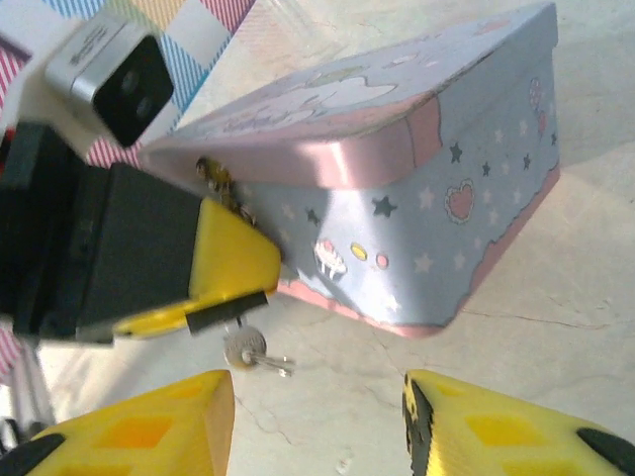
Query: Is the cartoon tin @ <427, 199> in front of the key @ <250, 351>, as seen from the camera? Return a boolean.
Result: True
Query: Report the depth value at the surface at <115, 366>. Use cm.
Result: 38.2 cm
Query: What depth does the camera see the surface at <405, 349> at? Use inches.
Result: 7.9 in
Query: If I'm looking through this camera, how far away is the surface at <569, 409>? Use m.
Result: 0.147 m
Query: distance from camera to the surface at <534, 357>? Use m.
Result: 0.163 m
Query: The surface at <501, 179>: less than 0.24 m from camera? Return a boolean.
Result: True
